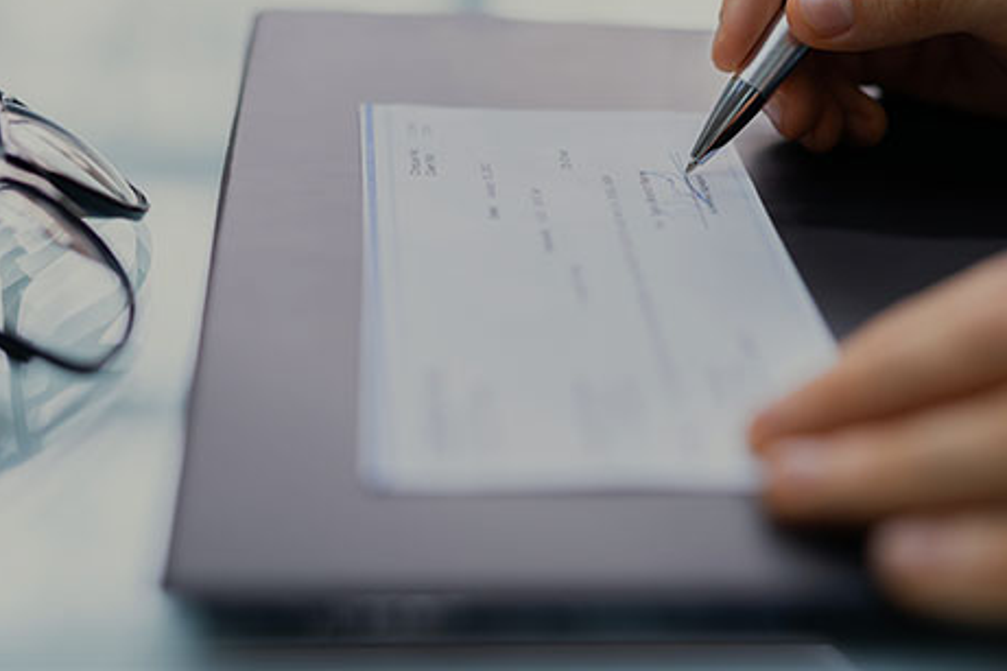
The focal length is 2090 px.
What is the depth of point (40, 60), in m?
0.568
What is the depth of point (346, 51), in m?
0.546
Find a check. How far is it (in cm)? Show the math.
Location: (566, 302)
Edge pixels: (365, 263), (828, 359)
Size in pixels = √((828 - 365)² + (359 - 263)²) = 473 px
True size ≈ 9.8 cm
Distance = focal length · true size / size in pixels = 2090 · 9.8 / 473 = 43.3 cm
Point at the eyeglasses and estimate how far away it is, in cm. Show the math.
Location: (27, 245)
Edge pixels: (22, 103), (29, 357)
Size in pixels = √((29 - 22)² + (357 - 103)²) = 254 px
True size ≈ 5.5 cm
Distance = focal length · true size / size in pixels = 2090 · 5.5 / 254 = 45.3 cm
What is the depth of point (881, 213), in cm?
48.1
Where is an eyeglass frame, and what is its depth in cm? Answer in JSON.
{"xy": [44, 191], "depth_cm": 45.3}
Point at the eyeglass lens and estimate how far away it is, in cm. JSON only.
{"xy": [42, 278], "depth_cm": 46.4}
